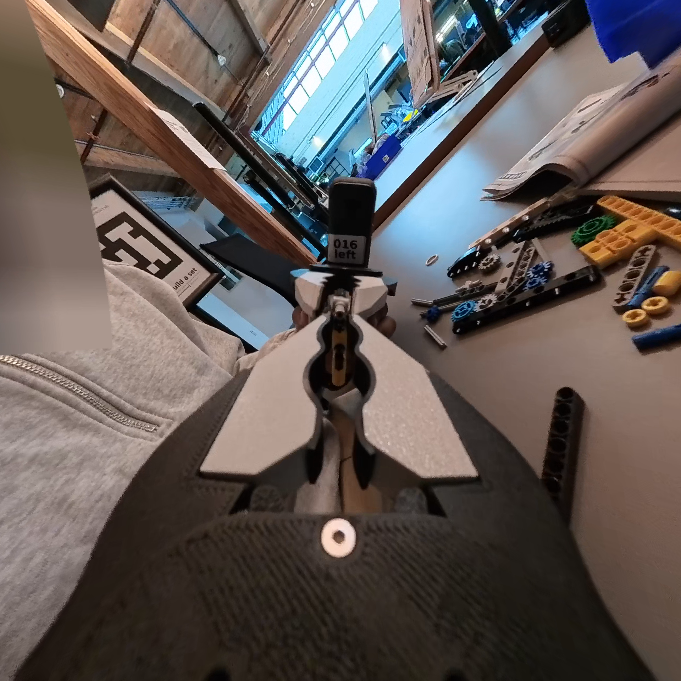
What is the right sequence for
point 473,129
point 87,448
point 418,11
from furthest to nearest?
point 418,11 → point 473,129 → point 87,448

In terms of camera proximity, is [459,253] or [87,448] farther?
[459,253]

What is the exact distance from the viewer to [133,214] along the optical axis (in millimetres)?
647

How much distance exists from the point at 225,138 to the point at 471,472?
929mm

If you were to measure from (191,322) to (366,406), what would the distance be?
1.083 ft

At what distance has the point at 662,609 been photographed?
2.97 inches

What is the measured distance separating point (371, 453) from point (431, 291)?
0.831 feet

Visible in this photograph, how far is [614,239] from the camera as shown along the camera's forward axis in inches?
6.21

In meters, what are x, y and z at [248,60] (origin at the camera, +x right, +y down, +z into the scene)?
(-1.560, -4.722, 4.824)

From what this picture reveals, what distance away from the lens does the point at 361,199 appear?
10.57 inches

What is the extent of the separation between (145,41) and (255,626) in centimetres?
496.4

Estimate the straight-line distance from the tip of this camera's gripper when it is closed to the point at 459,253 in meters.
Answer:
0.213

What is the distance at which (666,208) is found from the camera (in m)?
0.146

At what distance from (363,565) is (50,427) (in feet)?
0.711

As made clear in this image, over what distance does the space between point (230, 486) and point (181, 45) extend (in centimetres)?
547.3

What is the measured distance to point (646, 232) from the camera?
0.143 metres

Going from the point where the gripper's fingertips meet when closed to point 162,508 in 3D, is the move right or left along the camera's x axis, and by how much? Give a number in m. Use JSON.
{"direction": "left", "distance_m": 0.036}

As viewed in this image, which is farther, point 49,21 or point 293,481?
point 49,21

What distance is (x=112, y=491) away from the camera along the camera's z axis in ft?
0.543

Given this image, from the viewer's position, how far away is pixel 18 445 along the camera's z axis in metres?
0.156

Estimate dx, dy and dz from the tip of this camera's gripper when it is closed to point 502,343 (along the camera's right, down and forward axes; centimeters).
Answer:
(10.1, 1.7, 2.4)

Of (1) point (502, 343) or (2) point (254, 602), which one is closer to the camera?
(2) point (254, 602)

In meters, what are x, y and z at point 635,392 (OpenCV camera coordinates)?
(0.114, 0.020, 0.111)

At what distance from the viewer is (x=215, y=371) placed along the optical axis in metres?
0.303

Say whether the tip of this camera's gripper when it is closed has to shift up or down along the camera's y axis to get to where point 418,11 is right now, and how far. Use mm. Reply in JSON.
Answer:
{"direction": "up", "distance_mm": 1082}

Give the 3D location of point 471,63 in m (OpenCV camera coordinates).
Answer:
(1.562, -3.313, 3.415)

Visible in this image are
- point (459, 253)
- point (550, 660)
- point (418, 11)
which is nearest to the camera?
point (550, 660)
